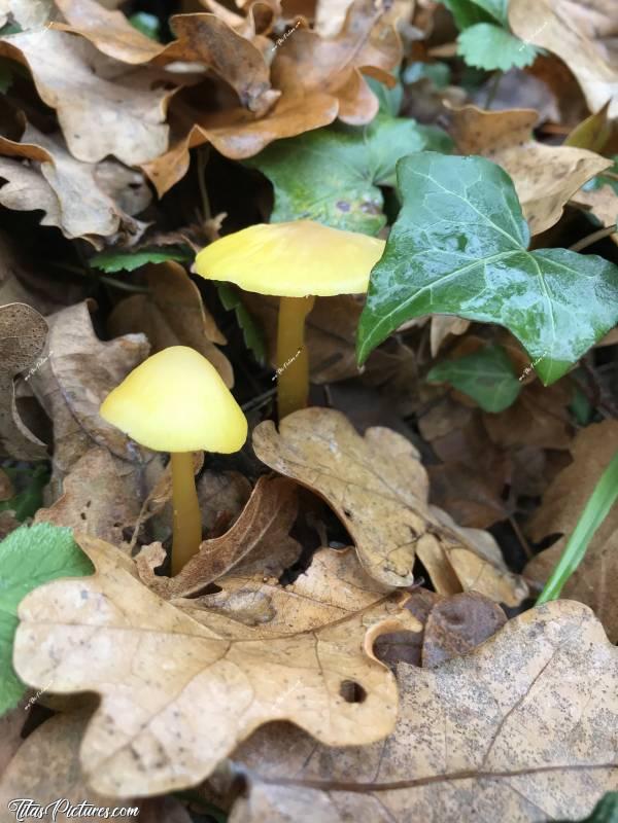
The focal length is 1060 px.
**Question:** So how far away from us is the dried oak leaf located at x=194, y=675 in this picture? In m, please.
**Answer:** ~0.206m

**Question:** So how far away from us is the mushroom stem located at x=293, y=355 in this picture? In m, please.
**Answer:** ~0.274m

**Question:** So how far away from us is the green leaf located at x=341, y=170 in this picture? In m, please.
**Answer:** ~0.303m

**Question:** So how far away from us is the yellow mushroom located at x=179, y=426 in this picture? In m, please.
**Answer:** ~0.219m

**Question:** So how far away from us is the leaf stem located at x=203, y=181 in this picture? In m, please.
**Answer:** ~0.300m

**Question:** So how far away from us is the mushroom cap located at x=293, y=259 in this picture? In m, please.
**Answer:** ~0.240m

